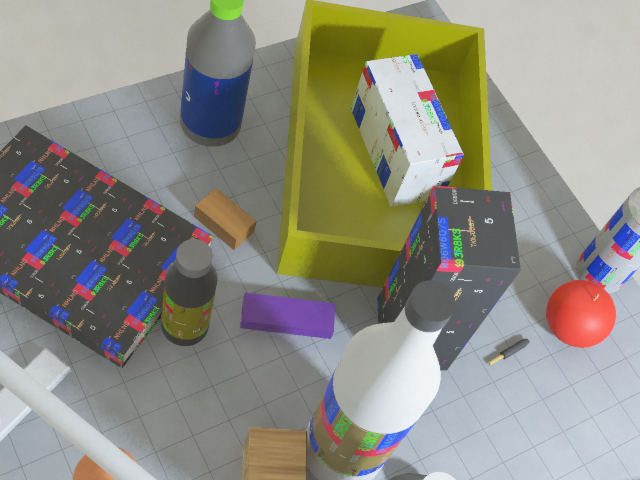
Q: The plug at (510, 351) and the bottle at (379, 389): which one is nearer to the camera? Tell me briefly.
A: The bottle, by the look of it.
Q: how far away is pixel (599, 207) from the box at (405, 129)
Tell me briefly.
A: 1324 mm
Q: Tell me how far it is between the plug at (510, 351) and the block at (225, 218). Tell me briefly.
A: Straight line: 310 mm.
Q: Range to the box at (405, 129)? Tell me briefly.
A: Roughly 990 mm.
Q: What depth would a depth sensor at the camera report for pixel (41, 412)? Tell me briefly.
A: Its depth is about 670 mm.
